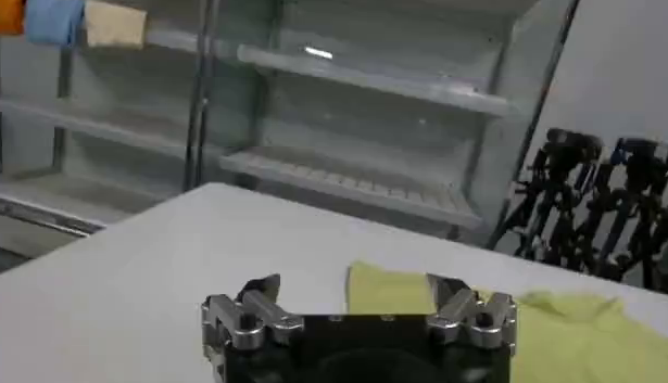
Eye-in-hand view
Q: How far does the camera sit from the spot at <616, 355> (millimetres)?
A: 446 millimetres.
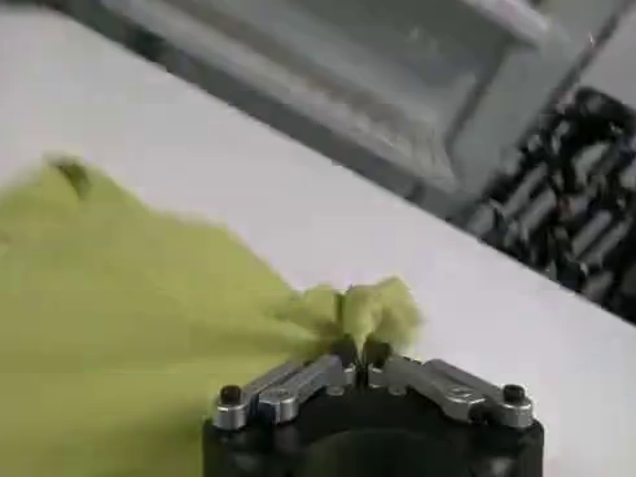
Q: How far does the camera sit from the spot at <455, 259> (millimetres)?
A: 505 millimetres.
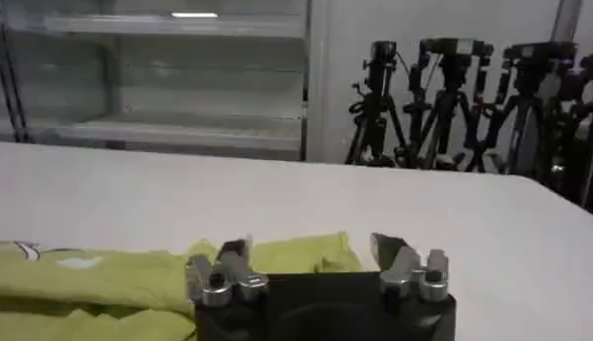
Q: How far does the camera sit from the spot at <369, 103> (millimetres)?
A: 1169 millimetres.
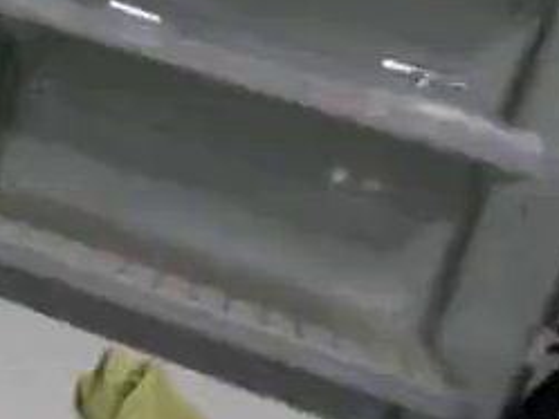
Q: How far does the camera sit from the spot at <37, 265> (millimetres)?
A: 1081 millimetres.
